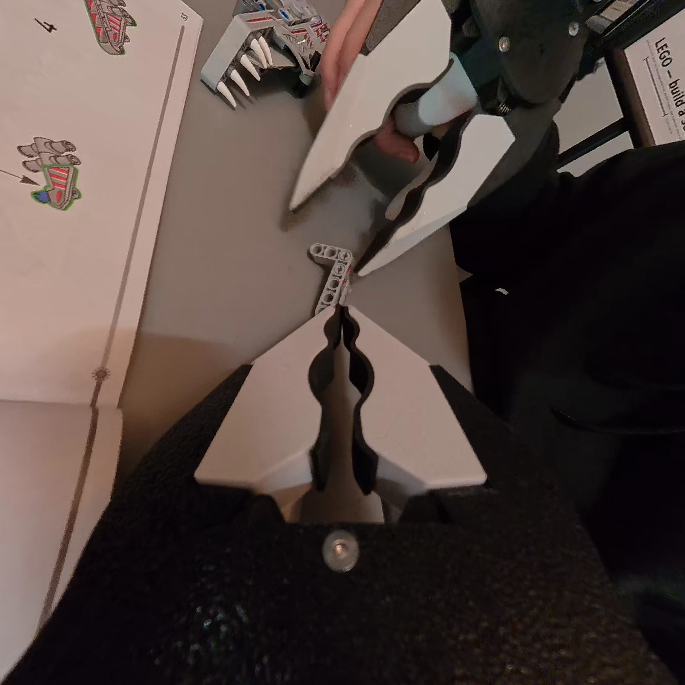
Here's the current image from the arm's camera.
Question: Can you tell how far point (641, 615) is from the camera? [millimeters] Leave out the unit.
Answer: 183

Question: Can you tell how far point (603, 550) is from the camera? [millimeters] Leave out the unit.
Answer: 193

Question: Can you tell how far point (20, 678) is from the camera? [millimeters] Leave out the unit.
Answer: 41

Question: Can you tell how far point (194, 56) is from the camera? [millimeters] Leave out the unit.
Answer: 145

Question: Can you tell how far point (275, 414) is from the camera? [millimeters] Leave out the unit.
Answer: 80

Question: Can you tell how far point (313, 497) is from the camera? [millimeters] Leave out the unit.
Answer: 133

